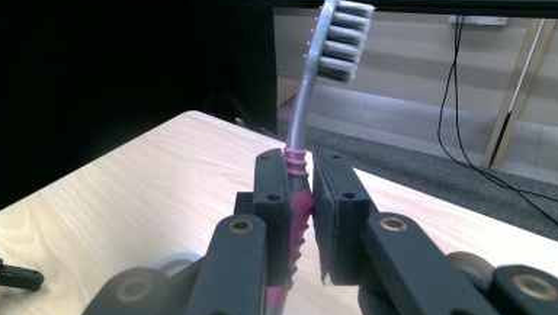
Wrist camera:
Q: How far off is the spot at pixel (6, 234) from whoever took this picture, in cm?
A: 42.1 cm.
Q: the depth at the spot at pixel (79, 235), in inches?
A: Approximately 15.9 in.
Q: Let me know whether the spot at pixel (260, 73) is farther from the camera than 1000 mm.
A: yes
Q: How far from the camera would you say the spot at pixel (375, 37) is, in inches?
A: It's roughly 53.4 in from the lens.
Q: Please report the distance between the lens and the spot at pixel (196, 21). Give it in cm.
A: The spot at pixel (196, 21) sits about 128.3 cm away.
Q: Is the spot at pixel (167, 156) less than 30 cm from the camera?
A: no
